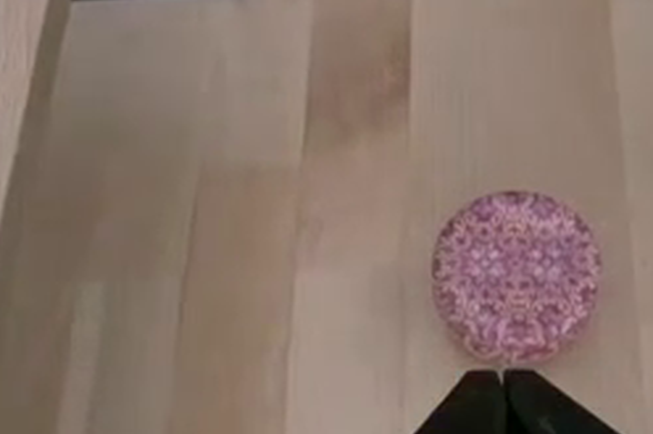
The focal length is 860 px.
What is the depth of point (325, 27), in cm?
40.7
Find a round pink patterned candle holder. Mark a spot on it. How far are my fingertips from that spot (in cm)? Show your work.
Where the fingertips would meet: pixel (494, 407), depth ≈ 11.0 cm
Round pink patterned candle holder: pixel (517, 261), depth ≈ 31.7 cm
Forward = object depth − fingertip depth = 31.7 − 11.0 = 20.7 cm
Right of the fingertips ≈ 2.8 cm
Down from the fingertips ≈ -1.8 cm
Total distance = √(forward² + right² + down²) = √(20.7² + 2.8² + (-1.8)²) = 21.0 cm
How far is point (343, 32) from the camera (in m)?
0.405
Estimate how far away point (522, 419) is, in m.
0.089
